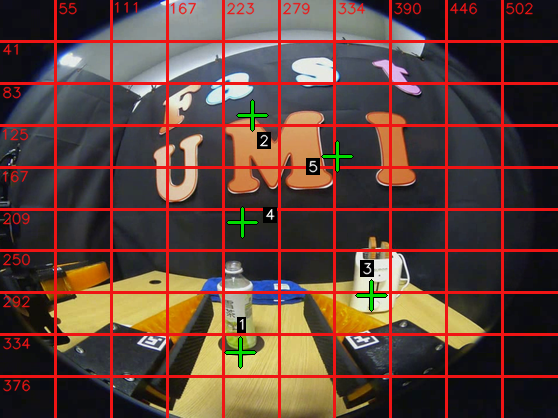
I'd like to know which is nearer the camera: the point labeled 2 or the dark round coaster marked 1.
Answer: The dark round coaster marked 1
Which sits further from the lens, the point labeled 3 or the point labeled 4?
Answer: The point labeled 4
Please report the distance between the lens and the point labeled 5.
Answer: 0.539 m
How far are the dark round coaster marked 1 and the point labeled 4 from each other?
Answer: 0.454 m
